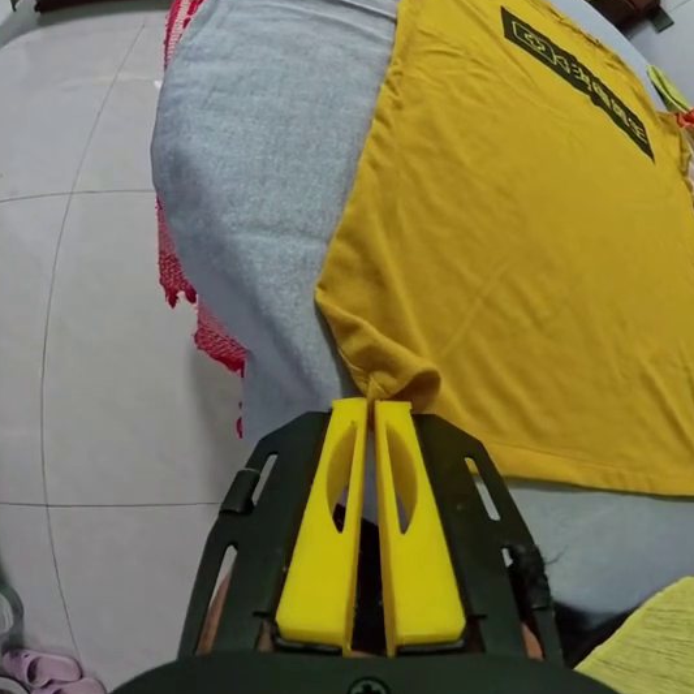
[INFO] how much farther point (x=82, y=228) is than point (x=443, y=100) (cm): 62.9
[INFO] measured depth of point (x=436, y=633) (cm): 5.1
[INFO] more distant of point (x=158, y=173) / point (x=164, y=617): point (x=164, y=617)
[INFO] lens-to-point (x=345, y=257) distance (cm): 19.6
[INFO] point (x=522, y=461) depth from viewpoint (cm): 21.1
[INFO] 3D distance between point (x=436, y=633) and point (x=522, y=461) (cm): 18.8
